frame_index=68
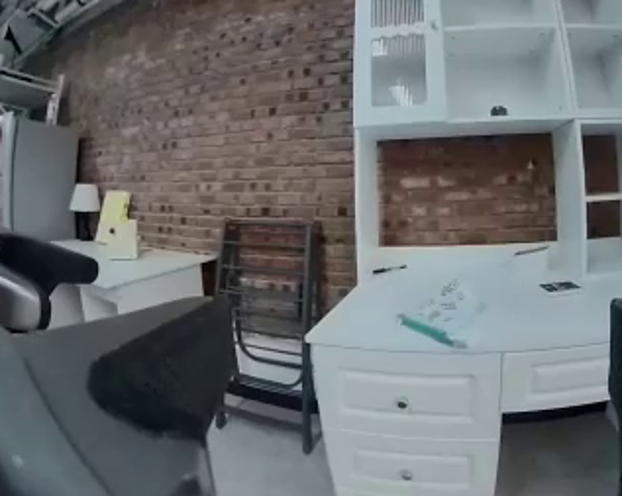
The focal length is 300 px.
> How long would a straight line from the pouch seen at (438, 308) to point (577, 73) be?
Just about 41.4 inches.
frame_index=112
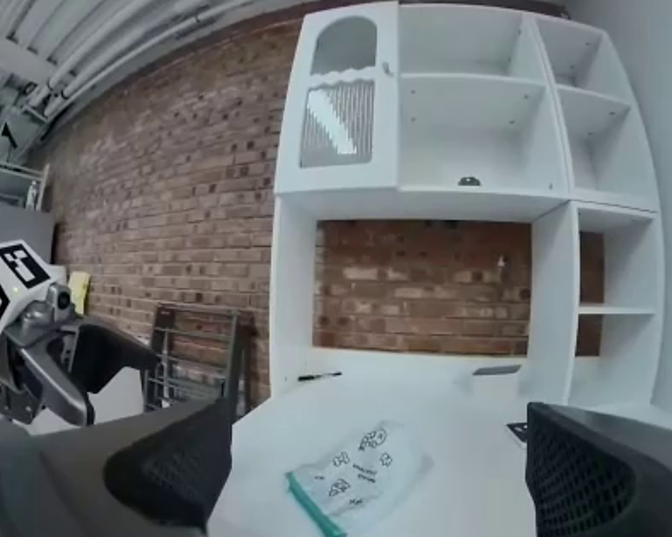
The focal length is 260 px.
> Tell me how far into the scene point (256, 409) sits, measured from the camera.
Somewhere near 21.4 inches.
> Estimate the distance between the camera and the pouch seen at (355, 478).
That's 11.3 inches.
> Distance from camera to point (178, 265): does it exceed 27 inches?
Yes.
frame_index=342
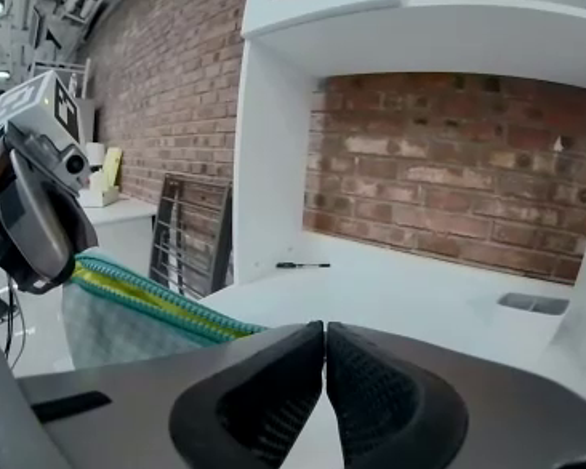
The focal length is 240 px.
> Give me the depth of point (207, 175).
Roughly 39.4 inches from the viewpoint.
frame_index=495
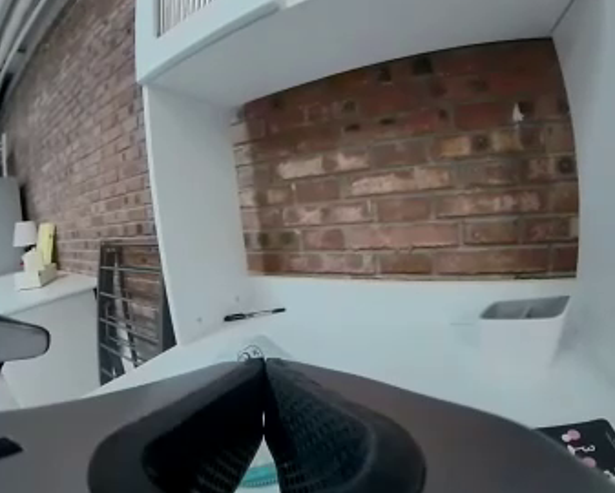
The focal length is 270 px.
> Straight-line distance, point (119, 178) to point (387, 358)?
It's about 44.5 inches.
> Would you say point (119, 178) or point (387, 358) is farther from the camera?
I'd go with point (119, 178).
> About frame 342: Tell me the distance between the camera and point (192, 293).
Depth: 47.3 inches.
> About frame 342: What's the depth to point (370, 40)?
13.3 inches from the camera.
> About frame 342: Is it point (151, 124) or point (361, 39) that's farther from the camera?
Point (151, 124) sits farther back.
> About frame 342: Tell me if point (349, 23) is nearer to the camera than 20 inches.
Yes.
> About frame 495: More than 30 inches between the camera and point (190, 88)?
No.
